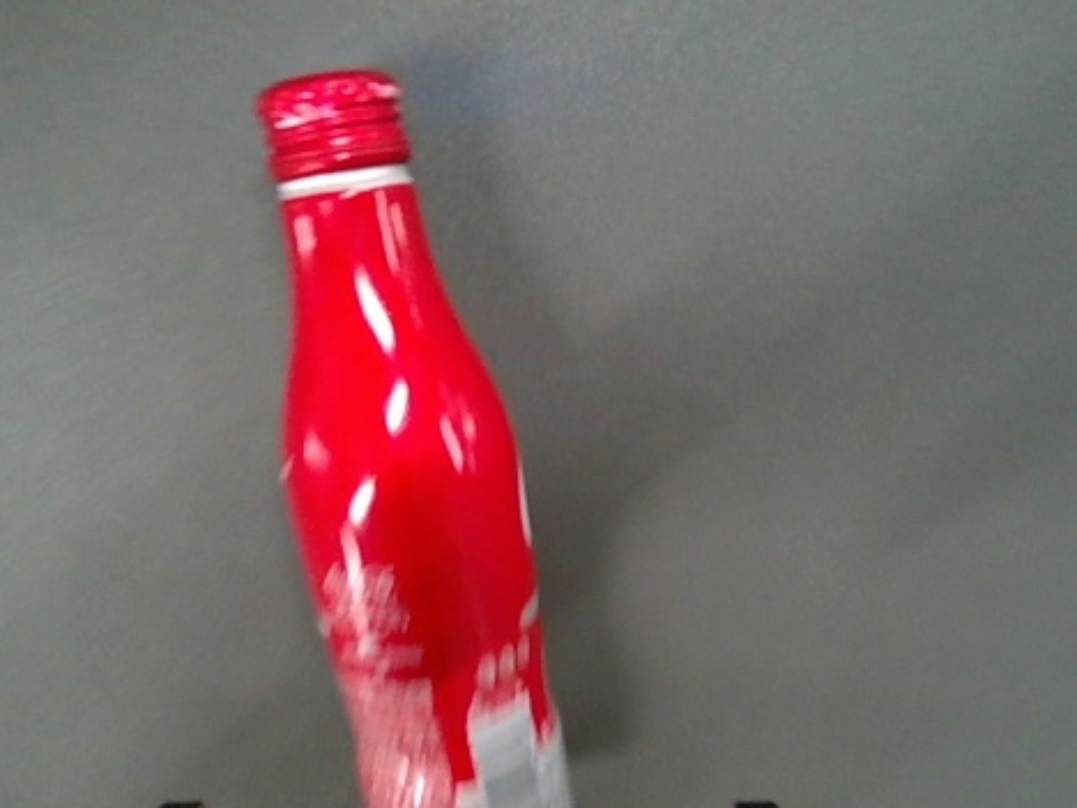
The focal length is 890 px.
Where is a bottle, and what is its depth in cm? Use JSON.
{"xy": [401, 468], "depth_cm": 16.5}
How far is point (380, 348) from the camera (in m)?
0.163
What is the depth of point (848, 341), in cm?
21.4
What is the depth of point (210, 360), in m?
0.205
